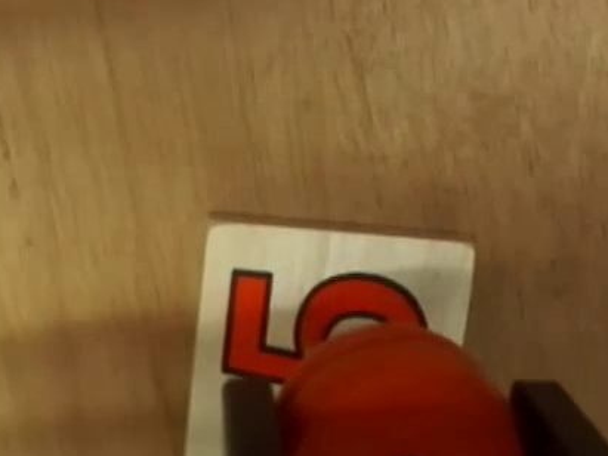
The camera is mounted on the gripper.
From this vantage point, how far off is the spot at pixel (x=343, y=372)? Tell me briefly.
About 16.1 centimeters.

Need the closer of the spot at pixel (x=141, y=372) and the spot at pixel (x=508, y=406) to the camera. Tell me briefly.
The spot at pixel (x=508, y=406) is the nearer one.

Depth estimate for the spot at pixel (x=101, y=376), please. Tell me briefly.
Close to 22.3 centimeters.

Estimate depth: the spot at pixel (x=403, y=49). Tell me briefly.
The camera is 22.1 centimeters from the spot at pixel (x=403, y=49).

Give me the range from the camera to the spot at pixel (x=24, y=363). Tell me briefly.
Its depth is about 22.1 centimeters.

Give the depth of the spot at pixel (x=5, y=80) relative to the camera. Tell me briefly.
The depth is 21.1 centimeters.

